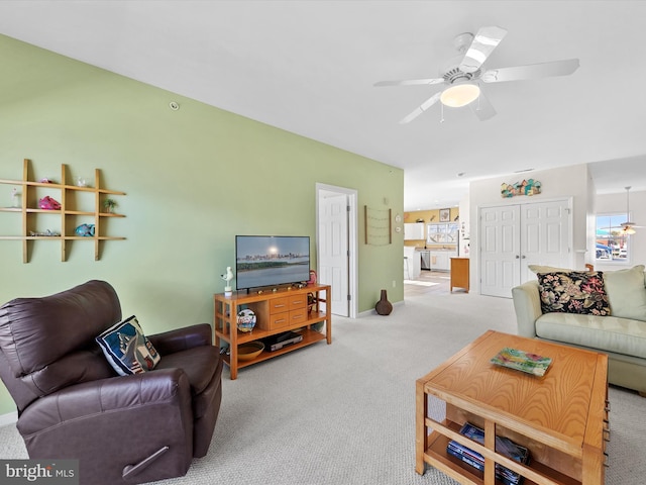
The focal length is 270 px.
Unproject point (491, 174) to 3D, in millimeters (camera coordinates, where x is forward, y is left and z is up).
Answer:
(5605, -3449, 1398)

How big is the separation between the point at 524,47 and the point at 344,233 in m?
2.85

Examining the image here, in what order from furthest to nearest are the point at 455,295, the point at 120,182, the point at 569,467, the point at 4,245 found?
the point at 455,295
the point at 120,182
the point at 4,245
the point at 569,467

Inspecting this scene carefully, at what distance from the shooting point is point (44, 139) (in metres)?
1.96

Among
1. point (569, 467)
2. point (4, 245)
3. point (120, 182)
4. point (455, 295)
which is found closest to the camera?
point (569, 467)

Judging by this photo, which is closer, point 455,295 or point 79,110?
point 79,110

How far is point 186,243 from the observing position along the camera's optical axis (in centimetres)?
259

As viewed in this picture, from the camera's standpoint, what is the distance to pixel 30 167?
6.27 ft

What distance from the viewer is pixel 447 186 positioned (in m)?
6.73

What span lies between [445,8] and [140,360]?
2712 mm

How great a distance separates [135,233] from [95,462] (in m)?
1.60

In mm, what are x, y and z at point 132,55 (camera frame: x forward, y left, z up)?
(2025, 1411, 1388)

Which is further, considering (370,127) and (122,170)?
(370,127)

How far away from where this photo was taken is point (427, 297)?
5.79 m

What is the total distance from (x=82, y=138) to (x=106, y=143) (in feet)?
0.48

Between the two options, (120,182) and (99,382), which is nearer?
(99,382)

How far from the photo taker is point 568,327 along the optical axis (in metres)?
2.35

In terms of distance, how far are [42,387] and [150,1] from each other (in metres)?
2.07

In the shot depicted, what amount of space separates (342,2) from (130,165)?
2016mm

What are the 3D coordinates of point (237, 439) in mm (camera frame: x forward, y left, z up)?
(1686, 526, -1211)

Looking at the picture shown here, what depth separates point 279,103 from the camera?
8.89ft

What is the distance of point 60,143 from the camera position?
6.60ft

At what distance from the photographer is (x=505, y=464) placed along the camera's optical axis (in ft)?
3.71
